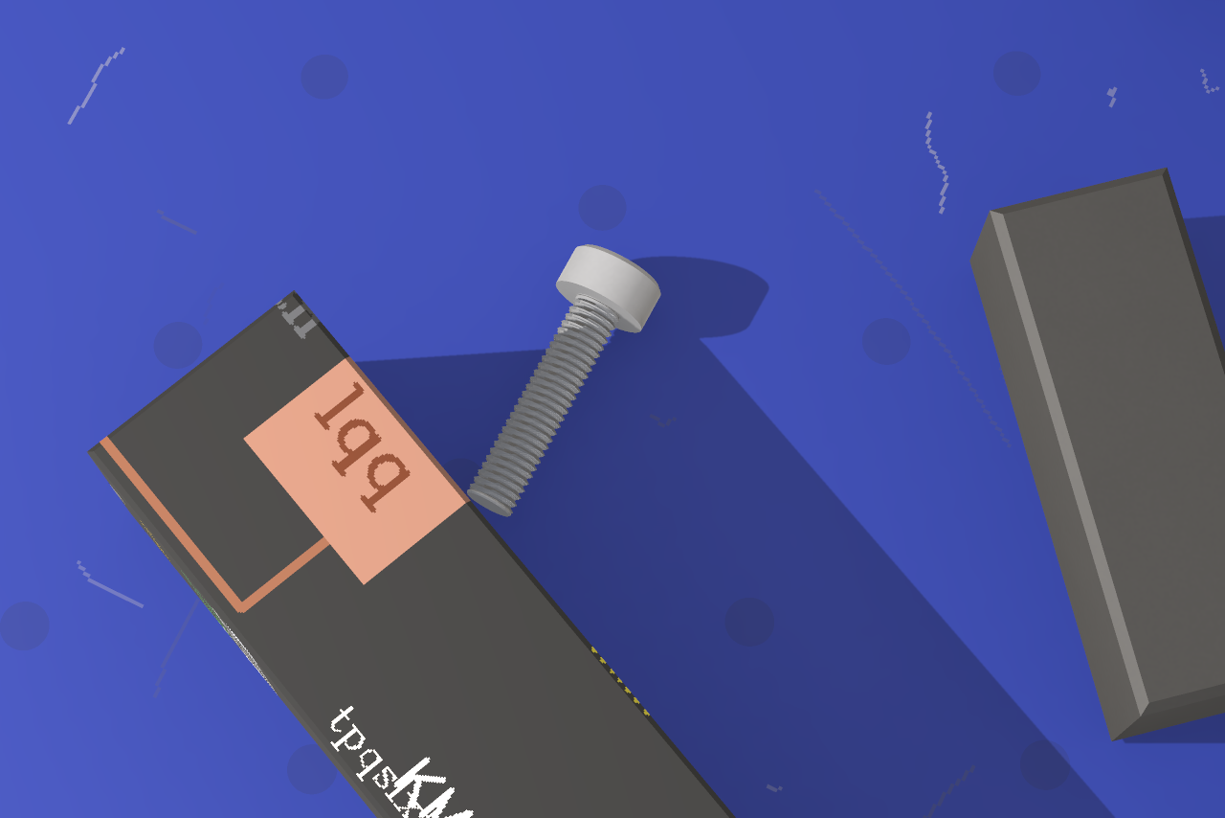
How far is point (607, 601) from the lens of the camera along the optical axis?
47.4cm

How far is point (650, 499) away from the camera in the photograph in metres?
0.478

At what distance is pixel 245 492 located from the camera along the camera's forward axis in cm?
43.4

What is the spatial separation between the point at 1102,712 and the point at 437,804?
4.29 inches

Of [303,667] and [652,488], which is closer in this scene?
[303,667]

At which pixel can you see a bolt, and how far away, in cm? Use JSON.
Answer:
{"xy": [567, 361], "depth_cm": 47.2}

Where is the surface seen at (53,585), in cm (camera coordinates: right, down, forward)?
(-8.7, 2.7, 47.4)

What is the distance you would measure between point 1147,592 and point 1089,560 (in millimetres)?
10

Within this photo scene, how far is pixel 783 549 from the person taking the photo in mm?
476

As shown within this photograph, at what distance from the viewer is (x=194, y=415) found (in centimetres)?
43.7

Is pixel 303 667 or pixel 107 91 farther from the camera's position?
pixel 107 91

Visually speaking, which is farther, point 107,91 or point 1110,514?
point 107,91

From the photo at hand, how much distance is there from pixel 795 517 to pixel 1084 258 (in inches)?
2.40

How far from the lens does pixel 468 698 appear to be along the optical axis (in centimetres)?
42.7

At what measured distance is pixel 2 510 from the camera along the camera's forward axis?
47.7cm

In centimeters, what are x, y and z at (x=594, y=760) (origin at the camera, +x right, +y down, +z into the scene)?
(-0.2, 4.9, 42.5)

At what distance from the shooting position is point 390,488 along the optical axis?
435 millimetres
